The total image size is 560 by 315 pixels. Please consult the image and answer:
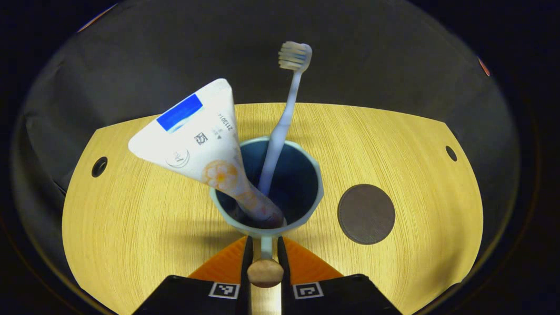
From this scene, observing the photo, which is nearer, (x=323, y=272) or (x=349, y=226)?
(x=323, y=272)

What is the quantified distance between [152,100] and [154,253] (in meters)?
0.347

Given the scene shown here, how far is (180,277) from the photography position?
0.197 feet

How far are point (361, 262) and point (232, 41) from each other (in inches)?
17.41

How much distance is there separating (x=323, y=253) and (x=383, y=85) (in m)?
0.398

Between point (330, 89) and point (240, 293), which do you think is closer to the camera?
point (240, 293)

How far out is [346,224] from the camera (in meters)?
0.233

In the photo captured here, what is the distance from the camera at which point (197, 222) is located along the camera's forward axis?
22.2 centimetres

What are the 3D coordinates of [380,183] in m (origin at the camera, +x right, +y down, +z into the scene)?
(0.197, 0.052, 0.281)

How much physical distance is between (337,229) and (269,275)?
0.594ft

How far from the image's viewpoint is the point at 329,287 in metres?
0.062

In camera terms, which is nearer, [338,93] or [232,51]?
[232,51]

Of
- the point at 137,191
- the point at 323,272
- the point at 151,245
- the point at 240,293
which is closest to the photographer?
the point at 240,293

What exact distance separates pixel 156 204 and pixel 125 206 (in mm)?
89

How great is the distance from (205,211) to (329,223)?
7.70 inches

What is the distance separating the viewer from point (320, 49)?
0.226 meters

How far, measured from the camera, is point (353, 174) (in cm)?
28.9

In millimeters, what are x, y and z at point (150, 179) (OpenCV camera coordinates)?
(-251, 46, 256)

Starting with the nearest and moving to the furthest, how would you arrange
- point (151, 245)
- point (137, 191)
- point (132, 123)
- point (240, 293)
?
1. point (240, 293)
2. point (151, 245)
3. point (137, 191)
4. point (132, 123)

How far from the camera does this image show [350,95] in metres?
0.343

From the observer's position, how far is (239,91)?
0.995ft

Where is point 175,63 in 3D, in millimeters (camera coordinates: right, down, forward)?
(-173, -191, 208)

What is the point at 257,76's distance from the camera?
0.906 ft
